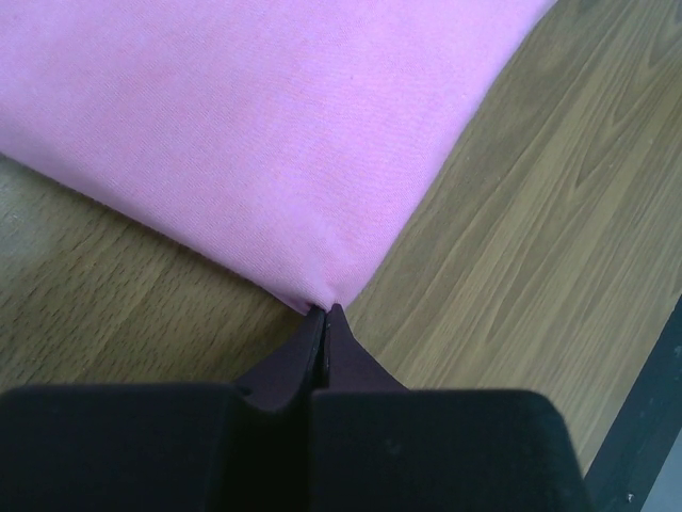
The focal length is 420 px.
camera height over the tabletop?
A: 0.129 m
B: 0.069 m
A
